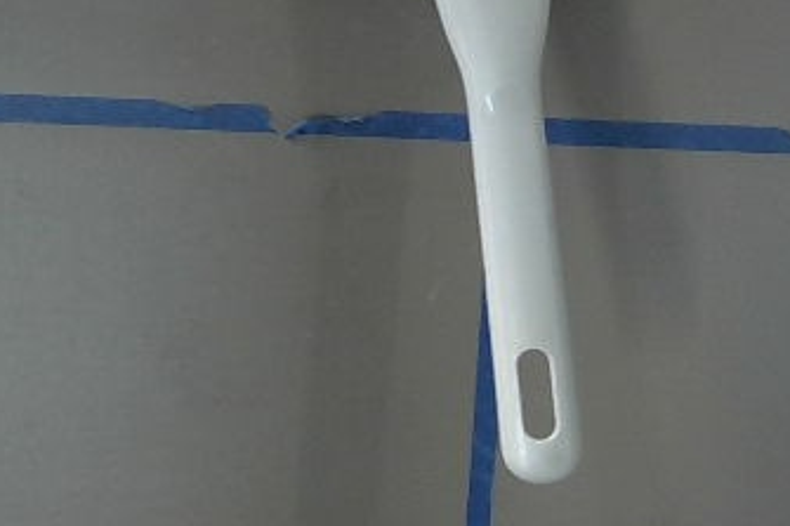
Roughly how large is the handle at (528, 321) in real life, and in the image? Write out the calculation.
Physical size ≈ 12.2 cm
Endpoints: (506, 86), (544, 483)
Size in the image = √((544 − 506)² + (483 − 86)²) = 399 px
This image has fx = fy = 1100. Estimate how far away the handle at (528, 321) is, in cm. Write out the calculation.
Distance from the camera = focal length × physical size ÷ size in the image = 1100 × 12.2 ÷ 399 = 33.6 cm
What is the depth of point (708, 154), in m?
0.403
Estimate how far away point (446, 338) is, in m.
0.416
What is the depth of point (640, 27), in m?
0.388
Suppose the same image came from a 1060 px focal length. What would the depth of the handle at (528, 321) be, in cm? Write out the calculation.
Distance from the camera = focal length × physical size ÷ size in the image = 1060 × 12.2 ÷ 399 = 32.4 cm
